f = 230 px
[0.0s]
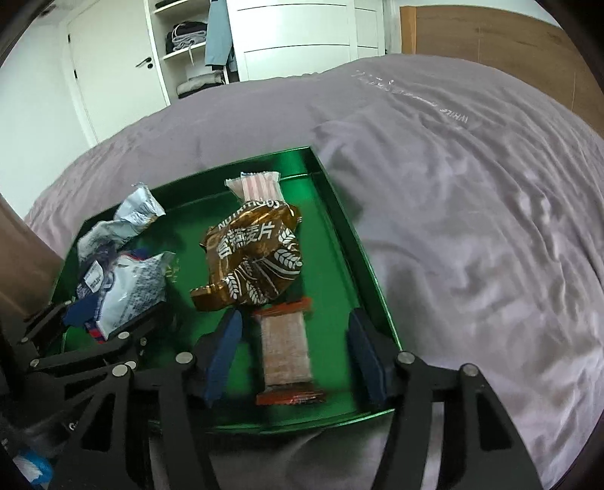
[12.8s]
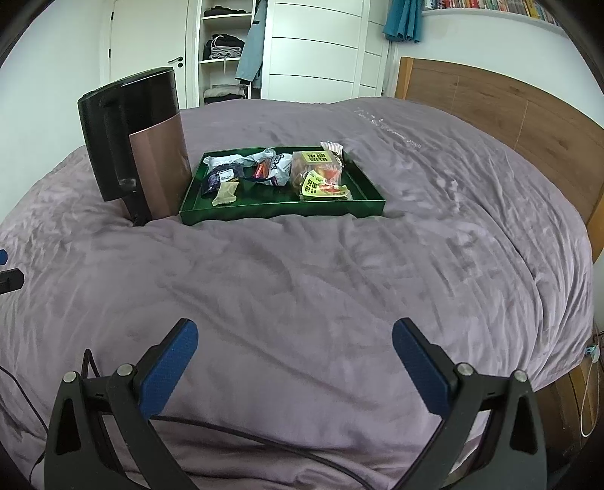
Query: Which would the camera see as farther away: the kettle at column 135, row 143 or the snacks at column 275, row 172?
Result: snacks
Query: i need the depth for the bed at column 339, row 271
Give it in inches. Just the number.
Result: 9.5
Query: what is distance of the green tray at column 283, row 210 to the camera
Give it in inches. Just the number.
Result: 12.1
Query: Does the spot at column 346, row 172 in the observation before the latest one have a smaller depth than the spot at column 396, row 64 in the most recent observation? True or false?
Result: True.
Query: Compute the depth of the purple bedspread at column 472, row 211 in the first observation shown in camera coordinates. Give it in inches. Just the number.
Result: 6.5
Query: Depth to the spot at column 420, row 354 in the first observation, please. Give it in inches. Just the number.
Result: 4.0
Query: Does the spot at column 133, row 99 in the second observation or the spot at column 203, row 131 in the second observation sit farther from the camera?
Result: spot at column 203, row 131 in the second observation
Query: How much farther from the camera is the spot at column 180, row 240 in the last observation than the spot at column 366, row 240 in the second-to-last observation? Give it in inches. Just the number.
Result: 4.2
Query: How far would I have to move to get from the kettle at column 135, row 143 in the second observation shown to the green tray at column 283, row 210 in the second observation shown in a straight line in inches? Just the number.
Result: 8.9
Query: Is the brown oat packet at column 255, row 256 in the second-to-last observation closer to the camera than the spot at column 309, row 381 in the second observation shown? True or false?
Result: True.
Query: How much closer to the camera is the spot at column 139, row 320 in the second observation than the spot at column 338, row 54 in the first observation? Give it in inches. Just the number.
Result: 33.2
